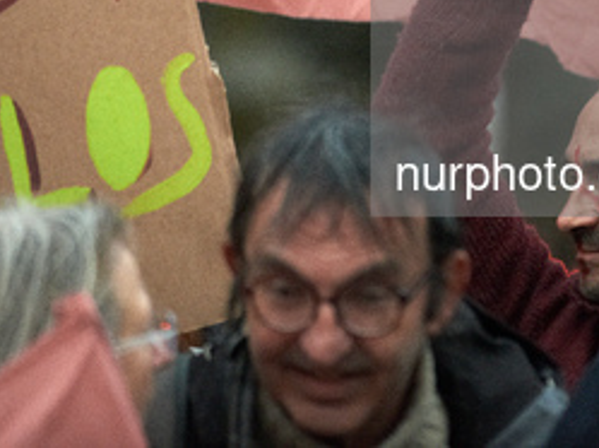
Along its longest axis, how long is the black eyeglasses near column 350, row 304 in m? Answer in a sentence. End to end, the black eyeglasses near column 350, row 304 spans about 0.13m.
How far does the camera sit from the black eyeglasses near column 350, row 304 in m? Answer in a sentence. The black eyeglasses near column 350, row 304 sits 1.53m from the camera.
